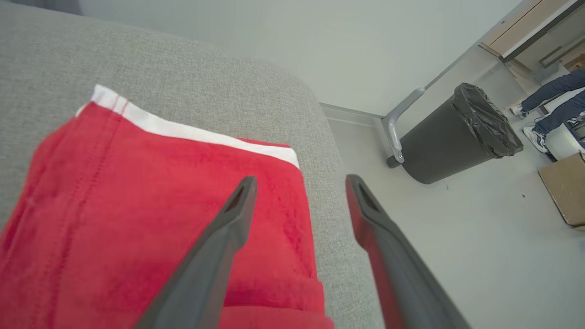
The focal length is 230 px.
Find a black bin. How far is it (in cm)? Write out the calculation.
Location: (464, 136)
Opposite edges: (417, 180), (499, 110)
Apparent span = √((499 − 417)² + (180 − 110)²) = 108 px
True span ≈ 35.8 cm
Depth = focal length × true span ÷ apparent span = 230 × 35.8 ÷ 108 = 76.2 cm
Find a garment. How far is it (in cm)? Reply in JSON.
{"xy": [135, 177], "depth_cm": 11.5}
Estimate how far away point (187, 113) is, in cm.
19.5
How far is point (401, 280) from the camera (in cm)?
6.2
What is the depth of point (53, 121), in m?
0.143
